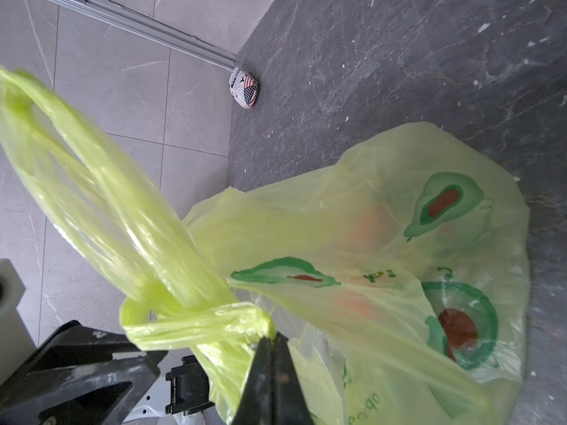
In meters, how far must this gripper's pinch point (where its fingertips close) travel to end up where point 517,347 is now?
0.17

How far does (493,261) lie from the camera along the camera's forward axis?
172 millimetres

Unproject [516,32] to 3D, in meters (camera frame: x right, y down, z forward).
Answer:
(0.163, -0.117, 0.171)

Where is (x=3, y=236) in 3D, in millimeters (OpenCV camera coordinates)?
(-656, 53, 537)

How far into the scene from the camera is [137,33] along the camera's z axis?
64.9 cm

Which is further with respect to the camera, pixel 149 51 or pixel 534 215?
pixel 149 51

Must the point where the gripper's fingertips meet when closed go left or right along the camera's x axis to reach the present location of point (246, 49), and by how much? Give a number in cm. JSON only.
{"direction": "left", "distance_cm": 9.8}

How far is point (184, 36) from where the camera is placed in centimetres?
68.7

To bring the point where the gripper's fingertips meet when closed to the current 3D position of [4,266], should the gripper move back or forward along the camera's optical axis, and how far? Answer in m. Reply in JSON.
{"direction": "forward", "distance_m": 0.044}

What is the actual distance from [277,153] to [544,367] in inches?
15.74

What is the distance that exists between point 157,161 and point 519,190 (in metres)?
0.76

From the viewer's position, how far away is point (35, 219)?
1.848 ft

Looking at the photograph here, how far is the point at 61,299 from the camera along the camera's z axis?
1.962 ft

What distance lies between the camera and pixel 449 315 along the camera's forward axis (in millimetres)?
192

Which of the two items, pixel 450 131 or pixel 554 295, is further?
pixel 450 131

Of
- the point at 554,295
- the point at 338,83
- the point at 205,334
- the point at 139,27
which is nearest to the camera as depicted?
the point at 205,334

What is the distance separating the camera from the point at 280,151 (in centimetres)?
44.6

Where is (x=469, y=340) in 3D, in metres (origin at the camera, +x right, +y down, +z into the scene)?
(0.137, 0.088, 0.180)

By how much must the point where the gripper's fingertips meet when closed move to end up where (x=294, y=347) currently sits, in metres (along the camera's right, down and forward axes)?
(0.008, 0.015, 0.030)

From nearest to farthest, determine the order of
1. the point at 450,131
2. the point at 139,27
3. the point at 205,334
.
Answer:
the point at 205,334 → the point at 450,131 → the point at 139,27

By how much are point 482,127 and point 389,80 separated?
0.11 meters

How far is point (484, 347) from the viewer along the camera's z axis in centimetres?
17.3

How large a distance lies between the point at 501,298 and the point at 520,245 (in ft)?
0.12

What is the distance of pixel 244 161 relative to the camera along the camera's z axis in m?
0.60

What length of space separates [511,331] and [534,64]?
0.543 feet

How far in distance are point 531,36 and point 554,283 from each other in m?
0.15

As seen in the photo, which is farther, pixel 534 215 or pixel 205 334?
pixel 534 215
